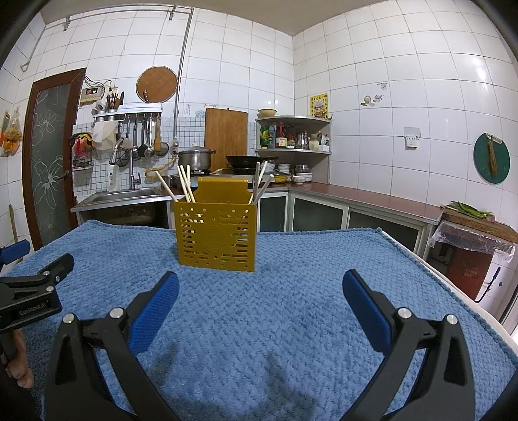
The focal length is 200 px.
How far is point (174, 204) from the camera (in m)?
0.340
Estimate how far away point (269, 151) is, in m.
1.919
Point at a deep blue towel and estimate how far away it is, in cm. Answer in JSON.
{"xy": [272, 342], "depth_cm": 20.3}
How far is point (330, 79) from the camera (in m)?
1.627
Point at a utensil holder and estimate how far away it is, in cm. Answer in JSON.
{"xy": [216, 228], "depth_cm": 34.9}
